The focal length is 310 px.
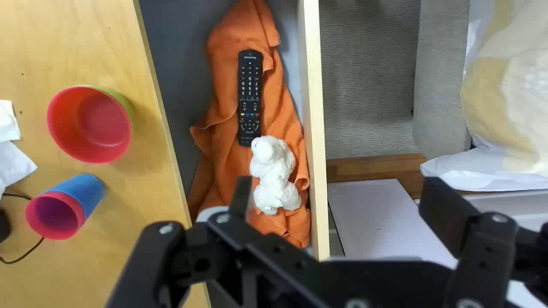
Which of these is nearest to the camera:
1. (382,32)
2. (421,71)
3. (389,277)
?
(389,277)

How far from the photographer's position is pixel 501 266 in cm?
8.4

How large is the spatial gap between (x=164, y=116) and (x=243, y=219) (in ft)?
1.477

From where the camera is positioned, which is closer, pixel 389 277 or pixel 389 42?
pixel 389 277

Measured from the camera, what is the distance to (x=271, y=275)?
0.084 m

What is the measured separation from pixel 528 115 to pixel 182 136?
0.772 meters

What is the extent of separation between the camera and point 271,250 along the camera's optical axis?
90 millimetres

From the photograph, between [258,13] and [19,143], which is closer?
[19,143]

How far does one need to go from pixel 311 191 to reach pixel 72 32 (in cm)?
51.1

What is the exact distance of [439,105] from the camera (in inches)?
37.45

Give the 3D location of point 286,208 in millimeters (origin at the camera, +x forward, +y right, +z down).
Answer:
(718, 24, 122)

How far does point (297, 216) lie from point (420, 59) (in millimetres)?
675

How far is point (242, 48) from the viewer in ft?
2.169

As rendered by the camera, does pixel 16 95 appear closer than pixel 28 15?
No

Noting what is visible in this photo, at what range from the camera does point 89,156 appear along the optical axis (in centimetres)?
48.8

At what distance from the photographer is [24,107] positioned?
0.498m

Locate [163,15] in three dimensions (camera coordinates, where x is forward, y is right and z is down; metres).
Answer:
(0.654, -0.233, -0.292)

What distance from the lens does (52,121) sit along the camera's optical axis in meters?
0.459

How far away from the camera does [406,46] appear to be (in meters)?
1.213

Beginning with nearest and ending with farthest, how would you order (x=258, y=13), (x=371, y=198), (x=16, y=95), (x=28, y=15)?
(x=28, y=15) → (x=16, y=95) → (x=258, y=13) → (x=371, y=198)

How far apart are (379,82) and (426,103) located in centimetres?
27.1

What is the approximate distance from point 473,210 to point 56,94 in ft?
1.874

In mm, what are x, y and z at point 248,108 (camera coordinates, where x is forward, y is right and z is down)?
(698, -62, -104)
